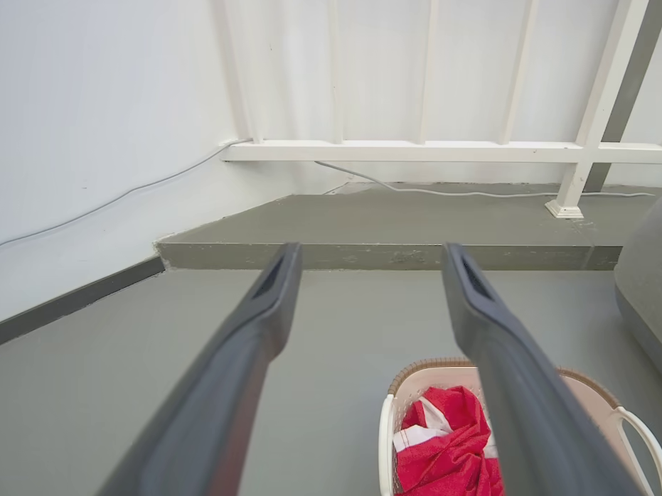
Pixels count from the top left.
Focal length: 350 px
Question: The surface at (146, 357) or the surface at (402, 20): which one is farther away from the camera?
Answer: surface at (402, 20)

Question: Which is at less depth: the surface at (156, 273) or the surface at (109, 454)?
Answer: surface at (109, 454)

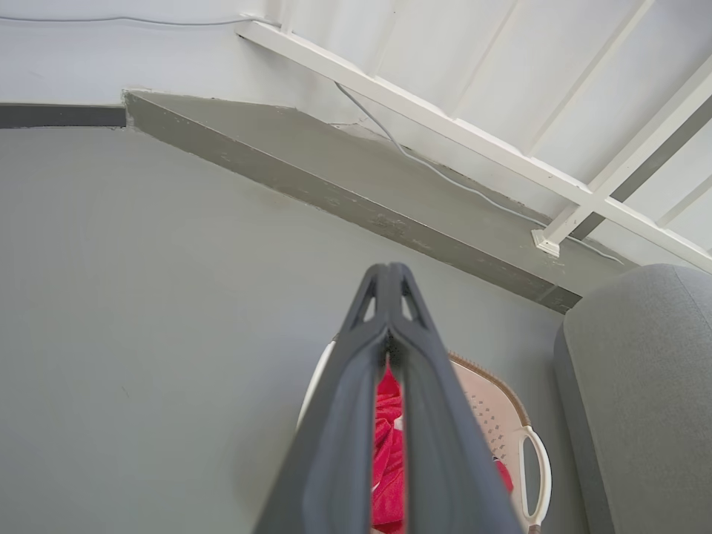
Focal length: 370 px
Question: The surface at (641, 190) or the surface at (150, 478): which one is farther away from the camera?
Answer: surface at (641, 190)

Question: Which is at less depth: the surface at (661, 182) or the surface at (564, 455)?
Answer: surface at (564, 455)

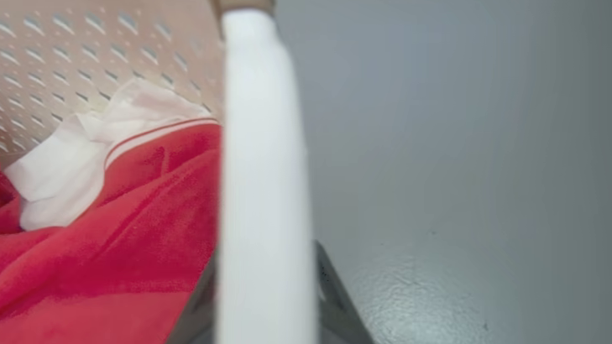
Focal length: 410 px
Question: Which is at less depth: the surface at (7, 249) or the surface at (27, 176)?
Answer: surface at (7, 249)

